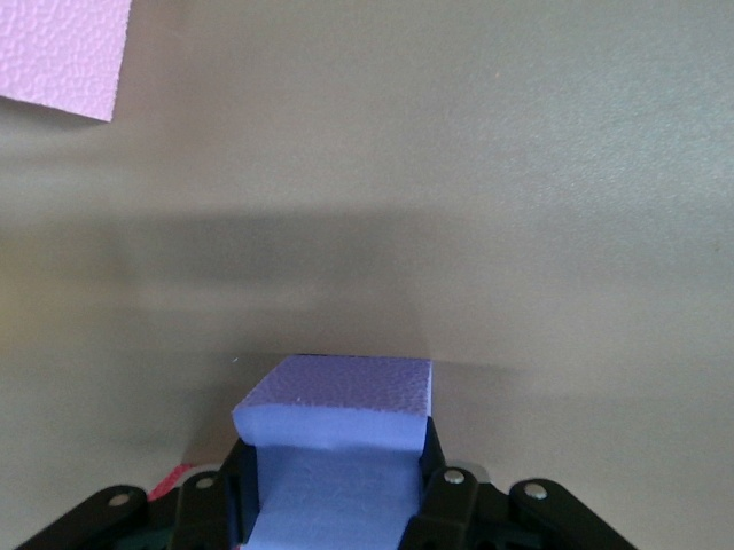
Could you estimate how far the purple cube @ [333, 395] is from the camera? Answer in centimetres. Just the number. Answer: 13.8
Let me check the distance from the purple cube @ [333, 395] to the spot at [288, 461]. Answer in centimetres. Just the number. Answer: 2.3
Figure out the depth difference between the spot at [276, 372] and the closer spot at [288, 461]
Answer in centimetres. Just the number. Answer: 2.6
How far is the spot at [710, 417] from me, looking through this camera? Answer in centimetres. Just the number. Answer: 16.6
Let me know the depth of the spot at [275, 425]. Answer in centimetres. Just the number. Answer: 13.2
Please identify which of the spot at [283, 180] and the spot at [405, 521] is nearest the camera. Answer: spot at [405, 521]
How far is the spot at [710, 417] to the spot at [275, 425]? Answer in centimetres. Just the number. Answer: 16.1
